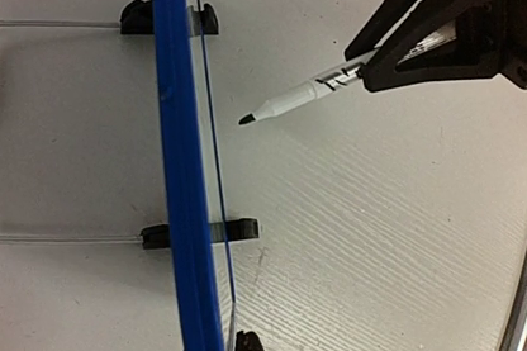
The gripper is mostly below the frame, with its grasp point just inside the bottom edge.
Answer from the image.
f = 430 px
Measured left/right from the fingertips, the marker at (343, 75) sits 5.1 cm to the right.
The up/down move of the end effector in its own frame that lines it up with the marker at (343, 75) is 2.8 cm up.
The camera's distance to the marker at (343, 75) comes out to 18.7 cm.
